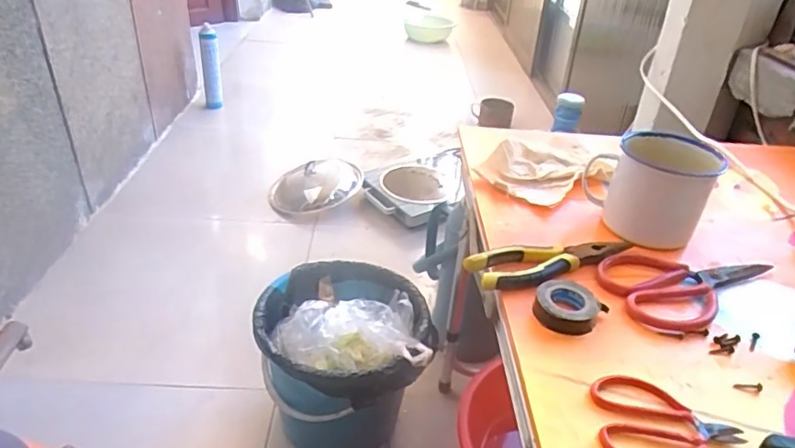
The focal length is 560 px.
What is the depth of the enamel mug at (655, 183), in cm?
61.6
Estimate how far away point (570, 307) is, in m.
0.490
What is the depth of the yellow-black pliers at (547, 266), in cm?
56.0
